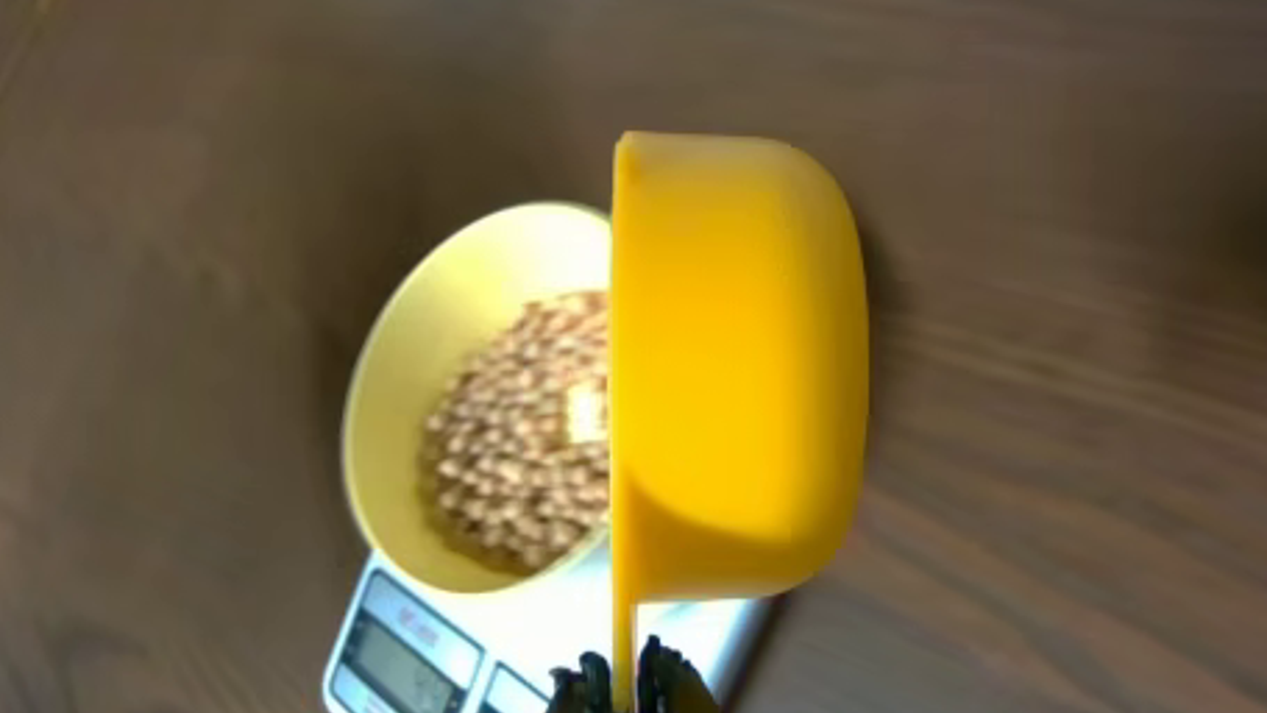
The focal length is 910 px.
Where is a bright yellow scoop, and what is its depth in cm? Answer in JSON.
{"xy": [739, 285], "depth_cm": 9.7}
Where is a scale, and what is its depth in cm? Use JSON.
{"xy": [435, 680], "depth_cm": 32.9}
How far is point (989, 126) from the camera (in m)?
0.30
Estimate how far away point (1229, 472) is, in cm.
23.4
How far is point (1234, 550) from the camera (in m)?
0.23
